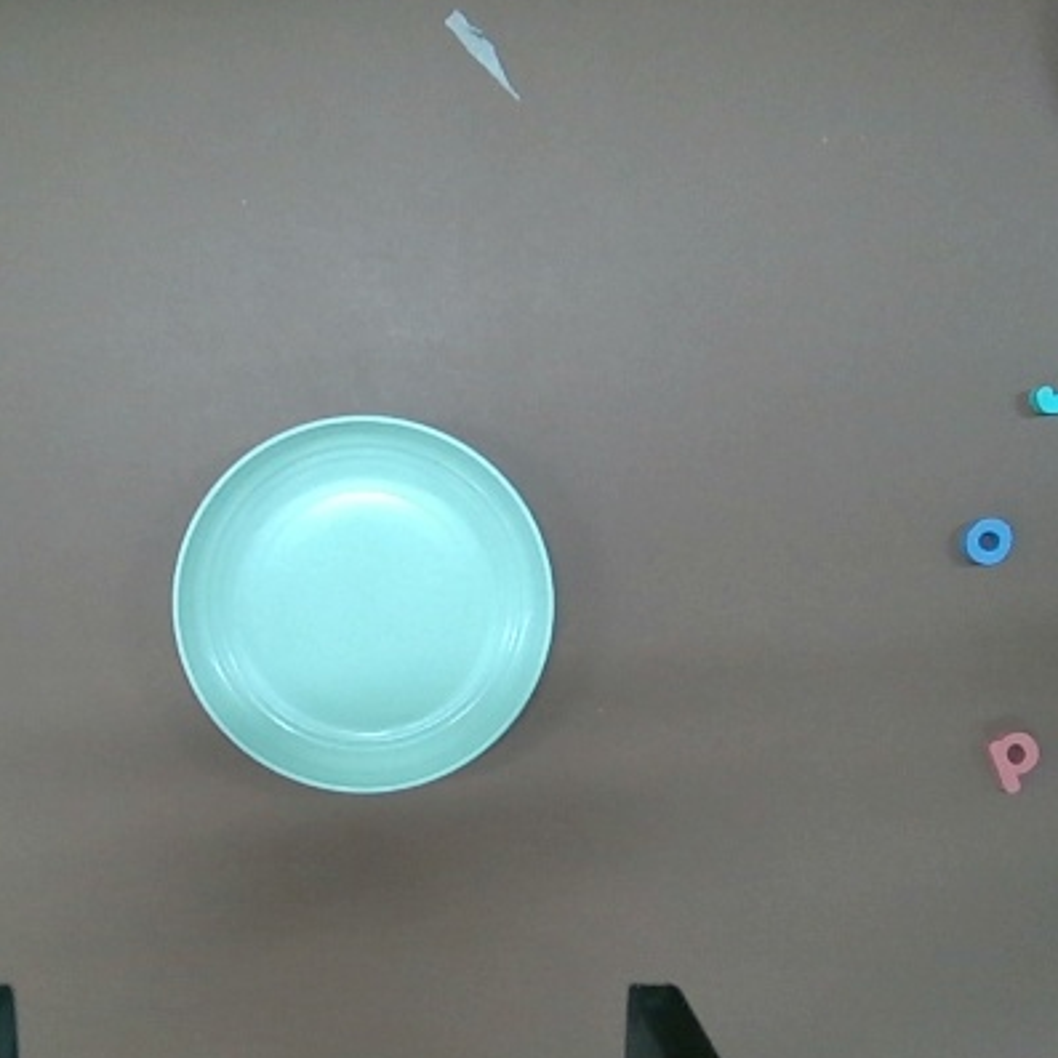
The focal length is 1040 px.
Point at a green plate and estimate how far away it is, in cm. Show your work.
Position in the image: (363, 600)
Opposite edges: (171, 604), (552, 604)
Size in the image = 552 - 171 = 381 px
Real size ≈ 19.7 cm
Depth = focal length · real size / size in the image = 1040 · 19.7 / 381 = 53.8 cm
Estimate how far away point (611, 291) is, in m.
0.54
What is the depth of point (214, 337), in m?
0.54
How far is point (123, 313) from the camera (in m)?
0.54
